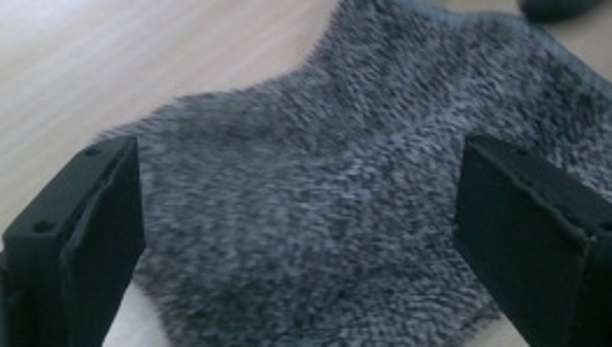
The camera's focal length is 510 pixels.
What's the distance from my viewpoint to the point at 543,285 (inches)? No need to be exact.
3

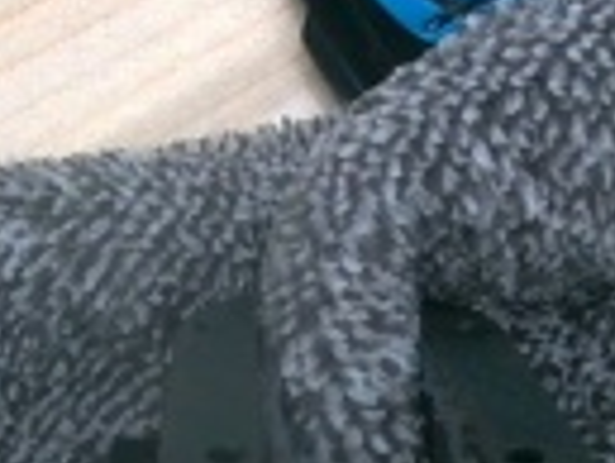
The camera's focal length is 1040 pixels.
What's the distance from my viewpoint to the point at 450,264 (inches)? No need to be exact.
3

